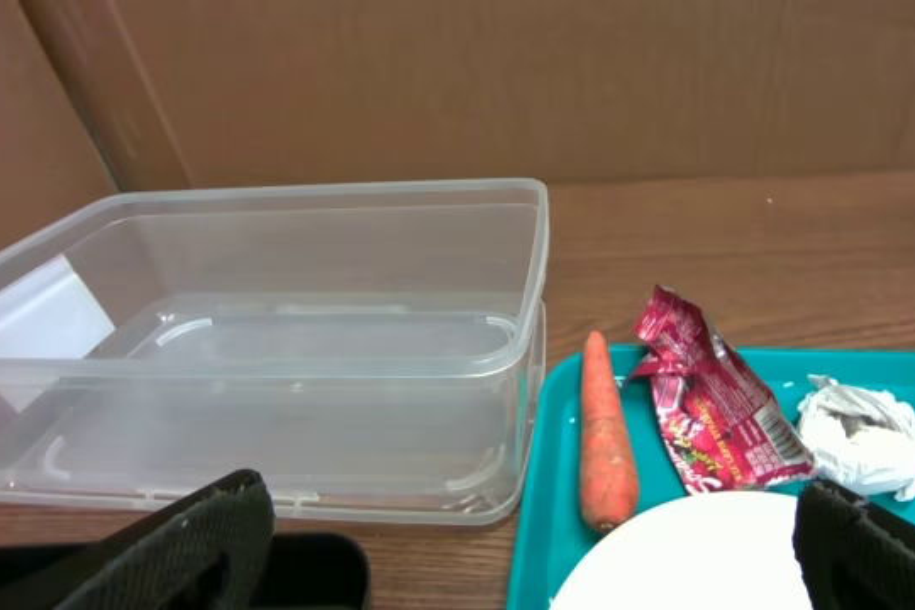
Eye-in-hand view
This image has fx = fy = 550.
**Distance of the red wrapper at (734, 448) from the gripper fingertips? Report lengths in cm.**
about 21.1 centimetres

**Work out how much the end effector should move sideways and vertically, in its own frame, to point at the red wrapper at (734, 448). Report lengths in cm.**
right: 10.1 centimetres, down: 11.3 centimetres

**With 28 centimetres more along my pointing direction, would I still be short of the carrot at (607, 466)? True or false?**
false

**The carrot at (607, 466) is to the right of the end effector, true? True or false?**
true

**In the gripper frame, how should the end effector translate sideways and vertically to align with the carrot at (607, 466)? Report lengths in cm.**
right: 3.5 centimetres, down: 11.0 centimetres

